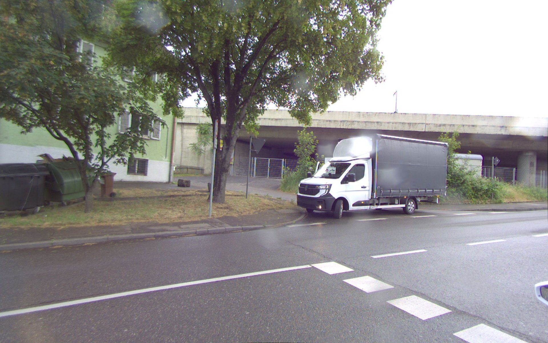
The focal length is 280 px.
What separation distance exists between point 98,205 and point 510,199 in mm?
23858

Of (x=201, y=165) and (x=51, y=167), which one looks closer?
(x=51, y=167)

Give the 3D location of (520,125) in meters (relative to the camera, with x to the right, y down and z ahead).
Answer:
(23.82, -4.55, 27.40)

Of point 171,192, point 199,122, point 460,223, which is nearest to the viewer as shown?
point 460,223

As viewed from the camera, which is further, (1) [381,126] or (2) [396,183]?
(1) [381,126]

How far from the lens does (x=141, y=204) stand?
33.0 feet

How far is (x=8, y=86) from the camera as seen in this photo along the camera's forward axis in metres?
5.86

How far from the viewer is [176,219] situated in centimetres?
862

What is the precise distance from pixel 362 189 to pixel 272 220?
419 cm

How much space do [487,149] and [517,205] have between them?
21.3 metres

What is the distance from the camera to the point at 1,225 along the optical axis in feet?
22.4

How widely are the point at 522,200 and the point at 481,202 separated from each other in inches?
189

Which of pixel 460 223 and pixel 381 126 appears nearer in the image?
pixel 460 223

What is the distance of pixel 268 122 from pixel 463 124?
19.8 metres

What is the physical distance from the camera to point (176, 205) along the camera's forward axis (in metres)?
10.3

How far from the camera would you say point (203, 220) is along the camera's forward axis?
27.8ft

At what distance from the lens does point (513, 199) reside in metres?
18.8

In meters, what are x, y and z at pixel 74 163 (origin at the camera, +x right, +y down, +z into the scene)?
(-6.28, -0.29, 8.75)

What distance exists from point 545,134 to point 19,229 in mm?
38688

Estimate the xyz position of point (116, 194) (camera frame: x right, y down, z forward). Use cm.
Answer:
(-606, 76, 1067)

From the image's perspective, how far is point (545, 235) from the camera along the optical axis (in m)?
7.73

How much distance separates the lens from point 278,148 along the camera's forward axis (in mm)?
47260

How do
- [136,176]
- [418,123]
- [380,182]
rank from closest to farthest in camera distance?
[380,182] < [136,176] < [418,123]
